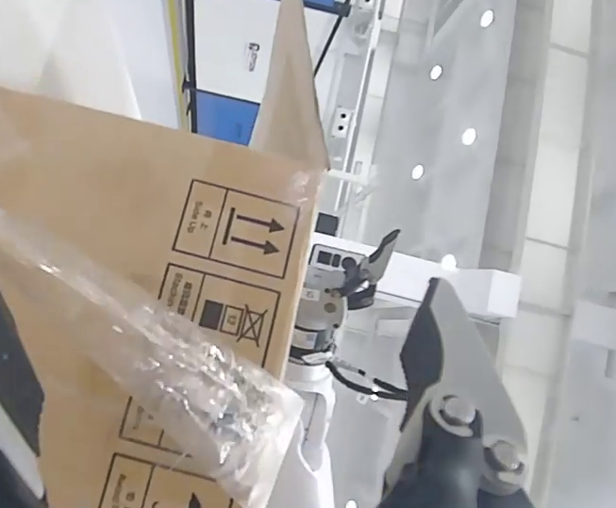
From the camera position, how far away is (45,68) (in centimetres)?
23.2

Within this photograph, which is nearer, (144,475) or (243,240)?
(144,475)

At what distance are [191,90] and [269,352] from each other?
15.028 feet

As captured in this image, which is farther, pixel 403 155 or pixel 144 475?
pixel 403 155

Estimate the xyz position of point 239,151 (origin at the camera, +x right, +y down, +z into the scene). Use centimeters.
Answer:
(-2.9, -4.5, 19.6)

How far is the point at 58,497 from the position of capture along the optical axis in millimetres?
146

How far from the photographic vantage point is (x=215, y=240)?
0.184 m

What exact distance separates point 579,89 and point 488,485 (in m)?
7.010

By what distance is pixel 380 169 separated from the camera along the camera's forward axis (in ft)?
24.861

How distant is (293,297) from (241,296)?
2.1cm

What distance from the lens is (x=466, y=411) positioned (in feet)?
0.286

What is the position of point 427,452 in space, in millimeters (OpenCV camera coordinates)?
(20, 33, 80)

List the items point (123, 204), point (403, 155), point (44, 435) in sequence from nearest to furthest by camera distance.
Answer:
point (44, 435)
point (123, 204)
point (403, 155)

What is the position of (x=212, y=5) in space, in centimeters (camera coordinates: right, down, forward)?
(-64.1, -173.2, 305.0)

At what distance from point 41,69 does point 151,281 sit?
15.4 centimetres

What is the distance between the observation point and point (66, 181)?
17.4 cm

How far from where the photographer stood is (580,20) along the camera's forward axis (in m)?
6.011

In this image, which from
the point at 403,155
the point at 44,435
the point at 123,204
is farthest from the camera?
the point at 403,155

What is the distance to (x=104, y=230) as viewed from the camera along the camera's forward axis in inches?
6.84

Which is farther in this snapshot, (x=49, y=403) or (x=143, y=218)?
(x=143, y=218)

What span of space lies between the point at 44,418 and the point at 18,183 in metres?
0.098

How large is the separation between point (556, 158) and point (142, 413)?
663.9 centimetres

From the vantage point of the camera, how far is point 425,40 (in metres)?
7.355
